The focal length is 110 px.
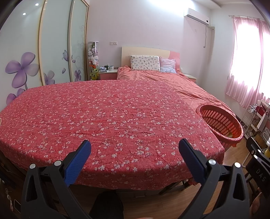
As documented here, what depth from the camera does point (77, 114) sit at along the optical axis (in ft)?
1.041

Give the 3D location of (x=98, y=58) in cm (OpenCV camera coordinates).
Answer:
(-86.1, -118.6, 217.4)

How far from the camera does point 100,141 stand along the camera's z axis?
0.234m

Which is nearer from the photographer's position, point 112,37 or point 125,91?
point 125,91

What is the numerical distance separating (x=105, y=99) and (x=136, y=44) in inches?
92.58

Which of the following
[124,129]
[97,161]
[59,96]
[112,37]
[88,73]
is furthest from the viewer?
[88,73]

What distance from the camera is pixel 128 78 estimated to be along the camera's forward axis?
1.631 metres

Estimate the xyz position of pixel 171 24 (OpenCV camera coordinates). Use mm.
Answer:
(927, -2218, 1941)

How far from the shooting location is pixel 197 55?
95.59 inches

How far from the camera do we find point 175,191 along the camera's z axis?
674mm

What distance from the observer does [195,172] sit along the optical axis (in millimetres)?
66

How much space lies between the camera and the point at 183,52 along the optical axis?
2380 mm

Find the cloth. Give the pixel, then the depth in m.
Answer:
[105,118], 0.310 m

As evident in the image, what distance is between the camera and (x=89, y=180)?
0.598 ft

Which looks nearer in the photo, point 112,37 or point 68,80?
point 68,80

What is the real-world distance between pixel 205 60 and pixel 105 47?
295.4 cm

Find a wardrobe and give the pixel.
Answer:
[50, 50]

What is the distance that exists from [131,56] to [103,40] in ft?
2.700

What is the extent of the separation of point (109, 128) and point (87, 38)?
266.0cm
